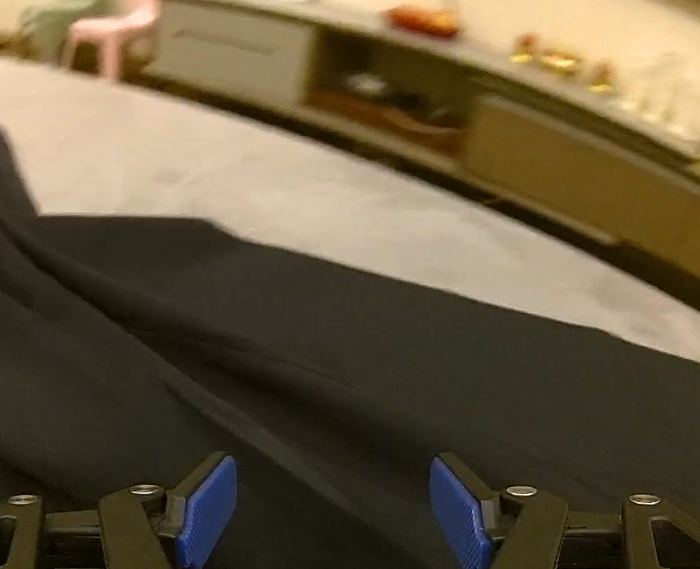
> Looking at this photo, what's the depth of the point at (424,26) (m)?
I'd estimate 1.55 metres.
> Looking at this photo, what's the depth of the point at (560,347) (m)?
I'd estimate 0.33 metres.
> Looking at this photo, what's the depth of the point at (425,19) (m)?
I'd estimate 1.54 metres.
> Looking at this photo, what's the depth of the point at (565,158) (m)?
I'd estimate 1.29 metres.
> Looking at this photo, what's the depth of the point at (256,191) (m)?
I'd estimate 0.43 metres.
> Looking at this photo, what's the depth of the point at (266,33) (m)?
I'd estimate 1.56 metres.
